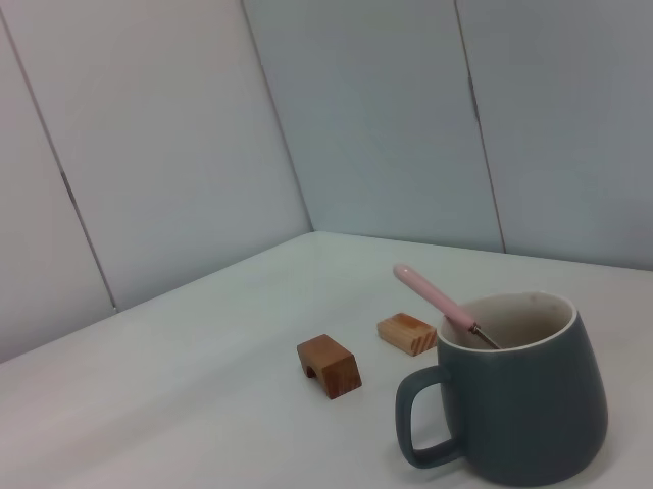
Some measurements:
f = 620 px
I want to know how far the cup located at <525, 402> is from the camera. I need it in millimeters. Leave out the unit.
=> 330
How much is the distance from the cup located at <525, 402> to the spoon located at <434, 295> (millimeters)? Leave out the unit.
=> 85
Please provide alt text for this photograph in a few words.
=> Dark mug and two wooden blocks on a white table
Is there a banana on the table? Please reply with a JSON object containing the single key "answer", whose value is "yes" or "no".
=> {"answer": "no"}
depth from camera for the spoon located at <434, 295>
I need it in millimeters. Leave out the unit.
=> 384
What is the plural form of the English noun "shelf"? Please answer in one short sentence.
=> The plural form of "shelf" is "shelves".
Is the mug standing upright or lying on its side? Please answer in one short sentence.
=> The mug is standing upright.
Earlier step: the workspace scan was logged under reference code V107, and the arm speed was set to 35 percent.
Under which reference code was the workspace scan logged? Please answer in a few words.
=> Reference code V107
